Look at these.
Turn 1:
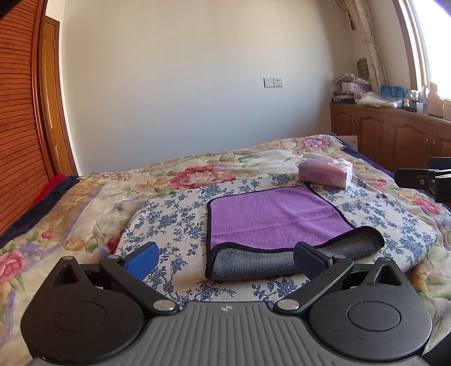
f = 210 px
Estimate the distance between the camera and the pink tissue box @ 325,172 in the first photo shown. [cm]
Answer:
54.7
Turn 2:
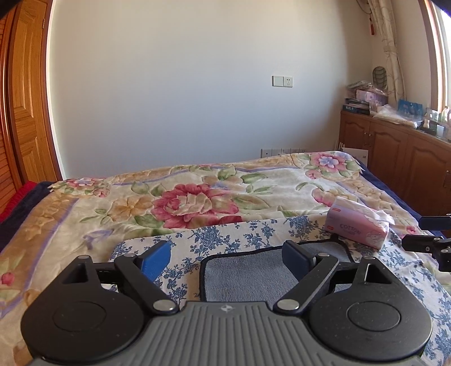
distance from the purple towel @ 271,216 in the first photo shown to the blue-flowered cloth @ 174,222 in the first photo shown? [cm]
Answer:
22.1
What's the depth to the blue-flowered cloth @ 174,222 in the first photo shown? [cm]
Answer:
48.3
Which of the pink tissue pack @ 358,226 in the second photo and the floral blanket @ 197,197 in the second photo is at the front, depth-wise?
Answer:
pink tissue pack
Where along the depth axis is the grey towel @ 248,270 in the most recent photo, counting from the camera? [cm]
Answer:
35.7
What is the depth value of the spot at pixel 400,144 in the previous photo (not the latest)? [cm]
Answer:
100.9
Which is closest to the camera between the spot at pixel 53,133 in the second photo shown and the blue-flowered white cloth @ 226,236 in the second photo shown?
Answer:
blue-flowered white cloth @ 226,236 in the second photo shown
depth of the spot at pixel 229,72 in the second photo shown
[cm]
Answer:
134.3
